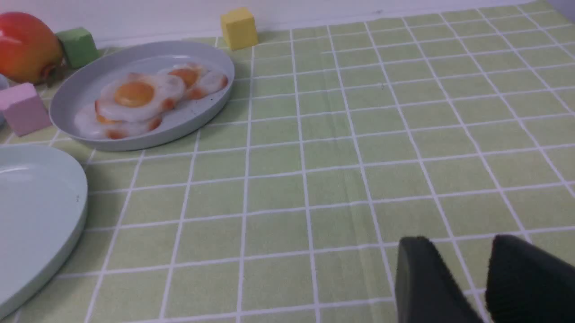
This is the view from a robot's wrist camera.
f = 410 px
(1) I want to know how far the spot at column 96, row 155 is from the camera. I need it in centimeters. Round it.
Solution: 38 cm
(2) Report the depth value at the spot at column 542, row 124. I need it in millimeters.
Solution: 353 mm
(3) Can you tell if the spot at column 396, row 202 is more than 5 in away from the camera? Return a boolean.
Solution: true
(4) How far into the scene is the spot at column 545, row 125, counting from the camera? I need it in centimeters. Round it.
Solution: 35 cm
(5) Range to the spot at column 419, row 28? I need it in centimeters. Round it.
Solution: 51 cm
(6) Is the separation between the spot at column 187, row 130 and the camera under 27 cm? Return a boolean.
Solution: false
